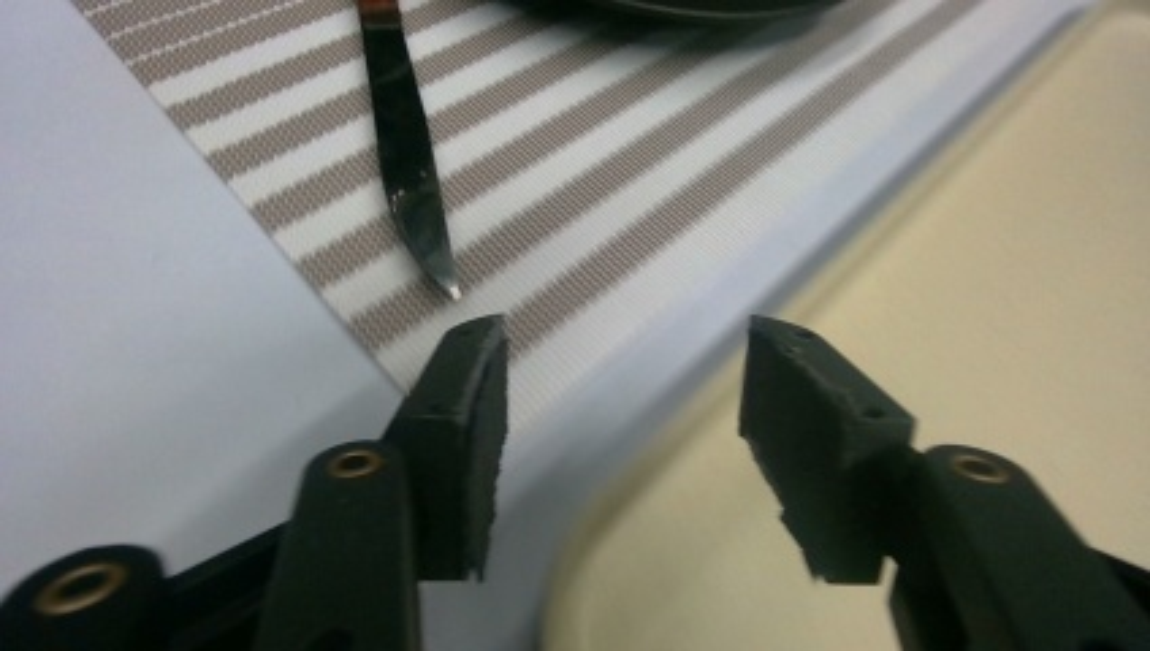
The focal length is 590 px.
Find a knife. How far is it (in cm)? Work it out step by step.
Pixel: (397, 107)
Opposite edges: (378, 156), (428, 146)
Apparent size = sqrt((428 - 378)^2 + (156 - 146)^2) = 51 px
True size ≈ 1.4 cm
Depth = focal length * true size / apparent size = 590 * 1.4 / 51 = 16.2 cm
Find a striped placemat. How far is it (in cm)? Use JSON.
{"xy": [636, 139], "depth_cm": 18.7}
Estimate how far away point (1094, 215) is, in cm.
19.7
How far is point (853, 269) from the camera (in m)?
0.17
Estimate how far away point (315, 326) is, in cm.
14.2
